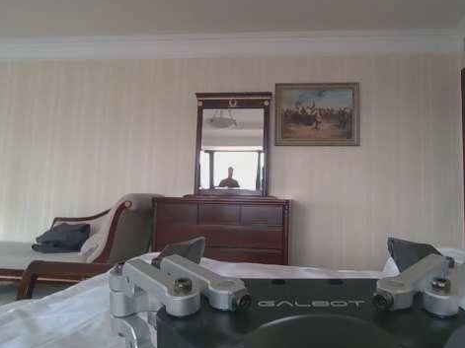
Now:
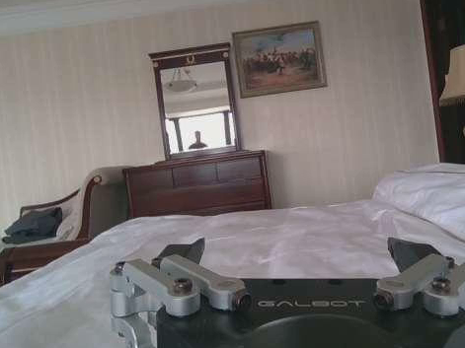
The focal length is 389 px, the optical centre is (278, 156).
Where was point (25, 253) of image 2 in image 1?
[50, 268]
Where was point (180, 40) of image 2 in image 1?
[226, 84]
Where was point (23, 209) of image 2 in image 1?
[56, 220]
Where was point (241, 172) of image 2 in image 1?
[263, 217]
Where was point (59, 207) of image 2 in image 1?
[89, 224]
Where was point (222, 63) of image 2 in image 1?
[262, 110]
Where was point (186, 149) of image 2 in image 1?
[215, 185]
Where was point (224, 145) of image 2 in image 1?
[252, 188]
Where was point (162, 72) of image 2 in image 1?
[205, 111]
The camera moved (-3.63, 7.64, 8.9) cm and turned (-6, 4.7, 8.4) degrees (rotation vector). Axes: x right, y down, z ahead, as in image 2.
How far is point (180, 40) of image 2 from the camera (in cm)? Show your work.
Same point in image 1: (226, 84)
Lens distortion: small
Corrected for the turn = (226, 84) rotated by (6, -4.7, -8.4) degrees = (178, 51)
Disparity in y = 51 - 40 = 11 px
Pixels from centre = 51 - 156 = -105 px
Depth = (focal length * move down - pixels from centre * move ahead) / disparity = (389 * 7.64 - (-105) * 8.9) / 11 = (2971.96 - (-934.5)) / 11 = 3906.46 / 11 = 355.1 cm
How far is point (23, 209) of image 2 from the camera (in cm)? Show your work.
Same point in image 1: (56, 220)
Lens distortion: small
Corrected for the turn = (56, 220) rotated by (6, -4.7, -8.4) degrees = (25, 216)
Disparity in y = 216 - 209 = 7 px, too small to triangulate
Depth by eye: about 356.1 cm
